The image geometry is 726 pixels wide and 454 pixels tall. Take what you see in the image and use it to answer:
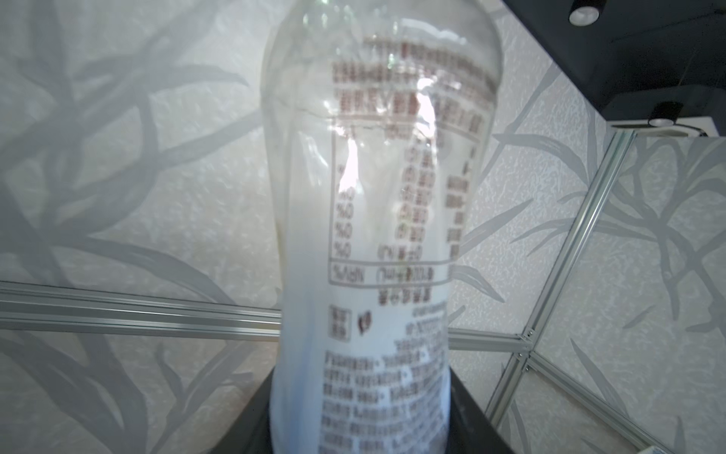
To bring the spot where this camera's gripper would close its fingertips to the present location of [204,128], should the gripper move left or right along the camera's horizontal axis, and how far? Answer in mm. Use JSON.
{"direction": "left", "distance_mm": 186}

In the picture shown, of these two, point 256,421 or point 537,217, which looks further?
point 537,217

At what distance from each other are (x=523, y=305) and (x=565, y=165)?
34.8 centimetres

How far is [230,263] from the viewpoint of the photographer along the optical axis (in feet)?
1.17

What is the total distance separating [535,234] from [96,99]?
31.52 inches

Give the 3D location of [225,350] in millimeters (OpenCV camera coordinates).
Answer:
(-206, 176, 385)

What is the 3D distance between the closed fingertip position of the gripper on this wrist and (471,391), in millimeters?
765

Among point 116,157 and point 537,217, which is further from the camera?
point 537,217

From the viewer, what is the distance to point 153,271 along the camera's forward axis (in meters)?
0.32

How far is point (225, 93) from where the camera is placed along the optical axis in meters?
0.30

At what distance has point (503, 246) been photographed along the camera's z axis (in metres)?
0.59

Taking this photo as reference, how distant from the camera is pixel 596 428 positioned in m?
0.57

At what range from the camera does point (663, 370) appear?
517mm

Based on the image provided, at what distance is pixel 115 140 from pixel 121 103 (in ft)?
0.12

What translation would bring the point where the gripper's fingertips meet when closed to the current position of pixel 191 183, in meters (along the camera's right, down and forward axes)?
(-0.207, -0.100, 0.217)

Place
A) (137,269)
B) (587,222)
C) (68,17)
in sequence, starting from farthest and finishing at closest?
(587,222) > (137,269) > (68,17)

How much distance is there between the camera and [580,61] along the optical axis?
0.49 metres

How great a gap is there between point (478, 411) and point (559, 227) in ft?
2.51

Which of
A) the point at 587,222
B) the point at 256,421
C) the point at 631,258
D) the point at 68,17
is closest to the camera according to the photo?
the point at 256,421

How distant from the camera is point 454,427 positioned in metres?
0.07

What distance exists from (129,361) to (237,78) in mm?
367

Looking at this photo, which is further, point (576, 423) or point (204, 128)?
point (576, 423)

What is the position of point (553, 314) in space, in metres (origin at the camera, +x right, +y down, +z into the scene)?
(0.515, 0.221, 0.682)

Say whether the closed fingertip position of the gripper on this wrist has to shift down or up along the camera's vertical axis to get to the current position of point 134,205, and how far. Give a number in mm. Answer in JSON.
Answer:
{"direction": "up", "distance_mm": 73}

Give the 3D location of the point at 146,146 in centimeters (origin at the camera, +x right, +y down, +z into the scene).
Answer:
(-24.1, -8.3, 28.5)

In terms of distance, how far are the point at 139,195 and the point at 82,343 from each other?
0.608ft

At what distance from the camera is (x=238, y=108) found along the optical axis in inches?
12.26
